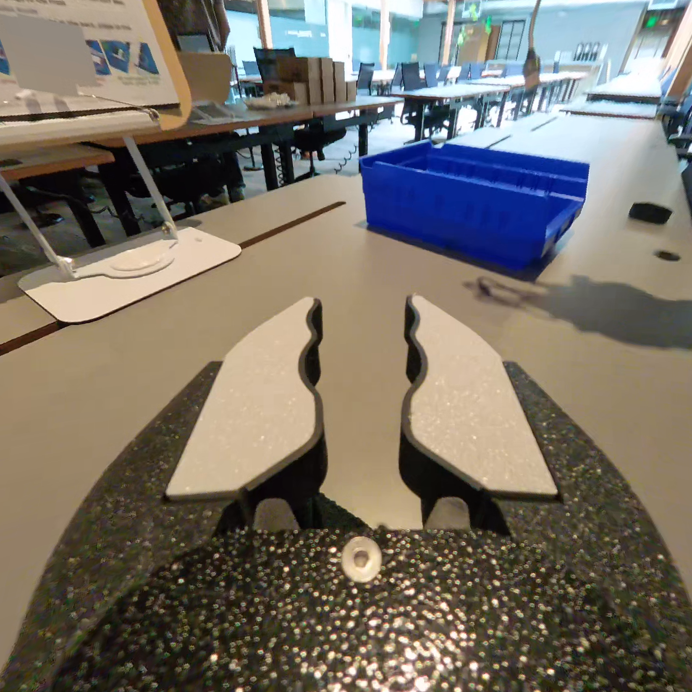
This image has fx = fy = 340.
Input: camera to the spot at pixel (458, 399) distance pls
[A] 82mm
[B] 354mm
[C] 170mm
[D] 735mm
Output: A
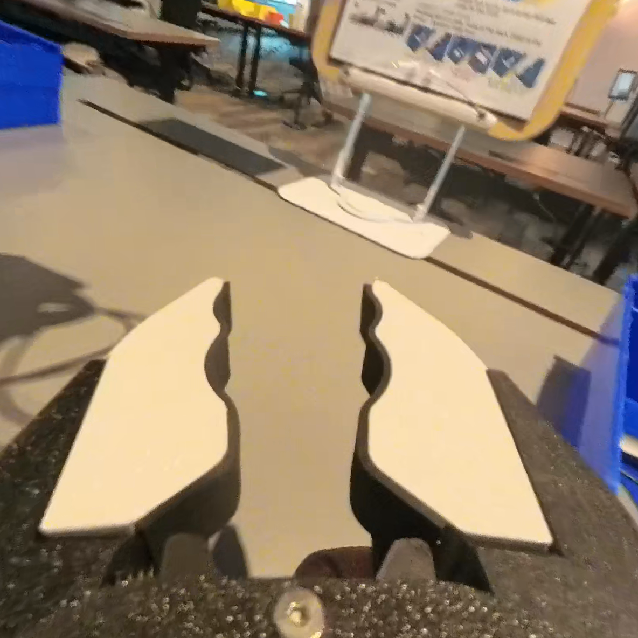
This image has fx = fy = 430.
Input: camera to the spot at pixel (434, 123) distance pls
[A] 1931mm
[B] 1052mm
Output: A
